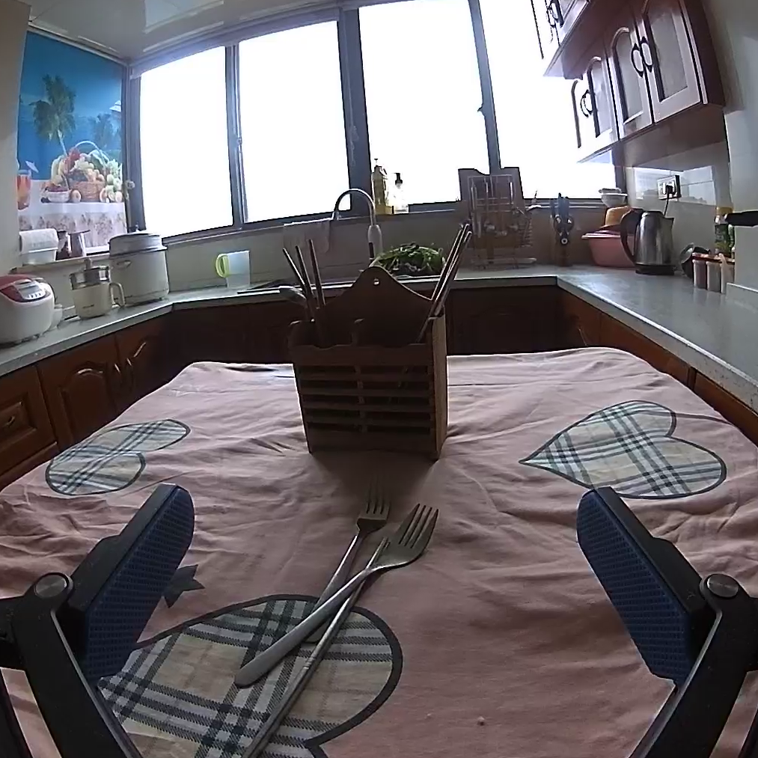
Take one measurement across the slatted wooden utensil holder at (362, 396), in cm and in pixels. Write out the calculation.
Real size ≈ 18.9 cm
Opposite edges: (368, 270), (368, 449)
Size in pixels = 449 − 270 = 179 px
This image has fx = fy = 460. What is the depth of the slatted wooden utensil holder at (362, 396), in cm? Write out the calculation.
Distance = focal length × real size / size in pixels = 460 × 18.9 / 179 = 48.6 cm
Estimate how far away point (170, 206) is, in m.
2.386
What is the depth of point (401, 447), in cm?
46.0
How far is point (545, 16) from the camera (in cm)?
149.4
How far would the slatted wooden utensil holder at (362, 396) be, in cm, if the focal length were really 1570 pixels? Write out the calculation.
Distance = focal length × real size / size in pixels = 1570 × 18.9 / 179 = 165.8 cm
